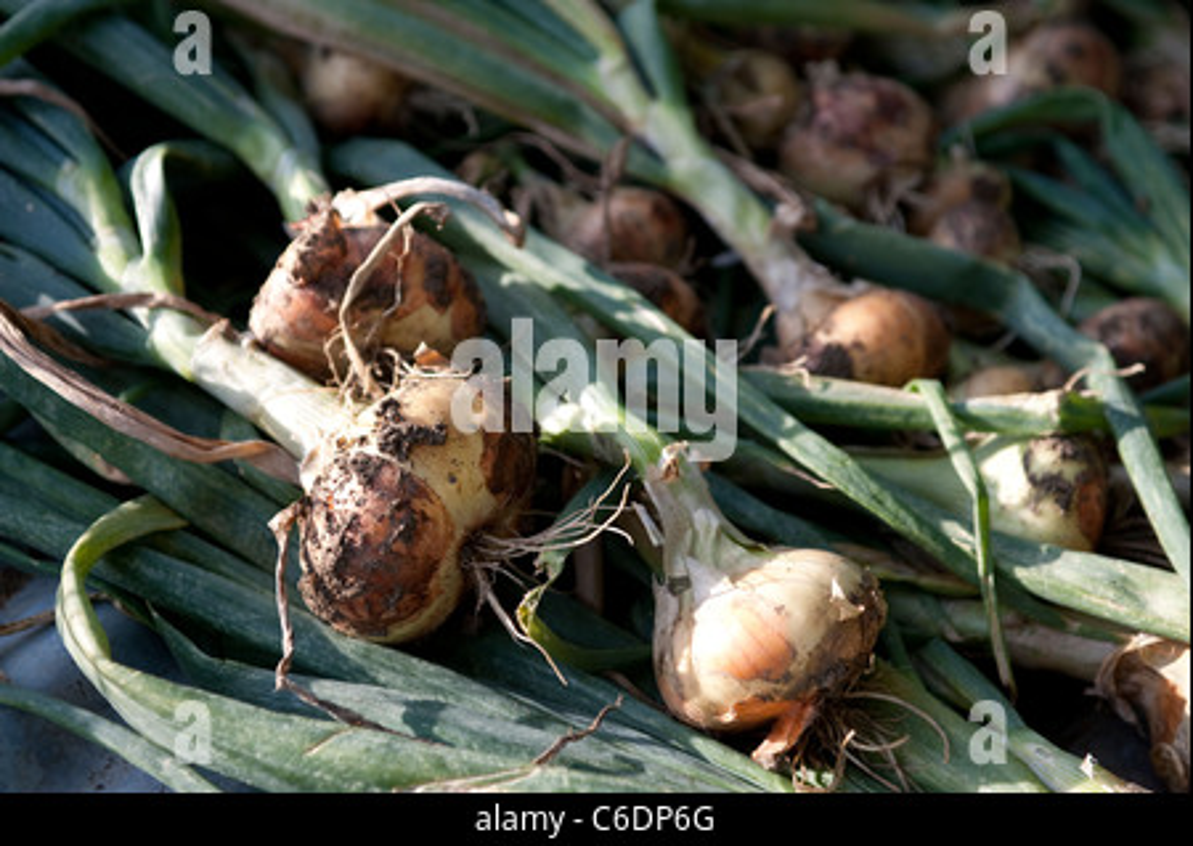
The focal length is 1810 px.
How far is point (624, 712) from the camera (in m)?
0.57
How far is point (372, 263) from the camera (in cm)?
57.9
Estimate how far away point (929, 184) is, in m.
0.79
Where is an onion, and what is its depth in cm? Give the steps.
Pixel: (754, 627)
Opposite edges: (648, 481), (828, 698)
Size in the image = √((828 − 648)² + (698 − 481)²) = 282 px
Real size ≈ 8.5 cm
Distance from the camera = focal length × real size ÷ size in the image = 1810 × 8.5 ÷ 282 = 54.6 cm
